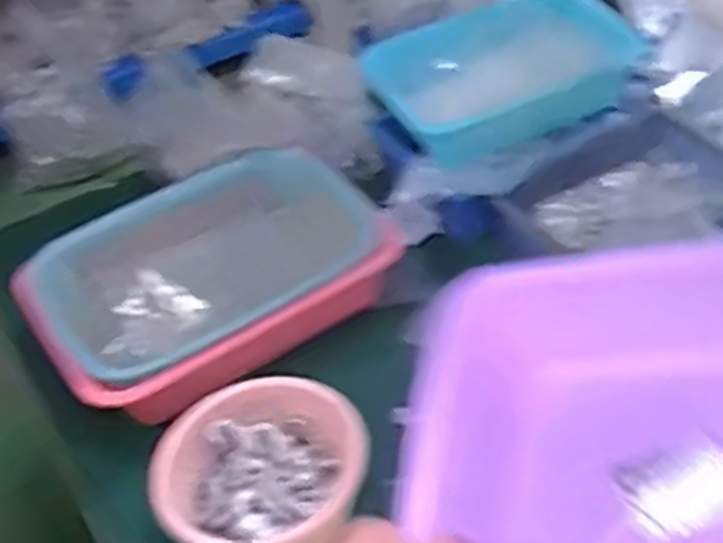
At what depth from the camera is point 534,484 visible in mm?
583

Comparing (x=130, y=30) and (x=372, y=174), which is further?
(x=130, y=30)

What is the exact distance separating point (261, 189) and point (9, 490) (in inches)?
46.99

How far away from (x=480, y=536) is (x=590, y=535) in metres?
0.083

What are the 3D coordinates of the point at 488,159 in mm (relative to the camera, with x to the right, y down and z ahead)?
(132, -115, 943)

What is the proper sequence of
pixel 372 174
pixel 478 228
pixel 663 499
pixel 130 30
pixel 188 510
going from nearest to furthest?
pixel 663 499
pixel 188 510
pixel 478 228
pixel 372 174
pixel 130 30

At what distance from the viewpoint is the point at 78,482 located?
6.248 ft

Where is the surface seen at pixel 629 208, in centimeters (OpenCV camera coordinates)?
(28.3, -6.6, 94.8)

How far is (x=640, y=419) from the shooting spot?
1.925 feet

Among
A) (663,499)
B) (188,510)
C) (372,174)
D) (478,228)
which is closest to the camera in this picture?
(663,499)

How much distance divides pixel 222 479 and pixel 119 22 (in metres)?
1.729

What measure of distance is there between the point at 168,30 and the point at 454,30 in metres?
1.419

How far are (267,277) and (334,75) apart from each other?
0.231 metres

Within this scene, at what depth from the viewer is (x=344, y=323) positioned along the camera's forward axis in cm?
90.7

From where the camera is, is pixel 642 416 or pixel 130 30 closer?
pixel 642 416

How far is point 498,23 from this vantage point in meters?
1.045

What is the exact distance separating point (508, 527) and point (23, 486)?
1.514 metres

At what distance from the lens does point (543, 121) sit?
0.943 metres

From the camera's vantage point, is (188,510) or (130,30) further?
(130,30)

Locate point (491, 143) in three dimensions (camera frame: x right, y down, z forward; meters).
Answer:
(0.134, -0.131, 0.939)

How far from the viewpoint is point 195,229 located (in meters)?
0.926

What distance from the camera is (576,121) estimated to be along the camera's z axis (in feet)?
3.143

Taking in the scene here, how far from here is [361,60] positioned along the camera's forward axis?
3.330 feet
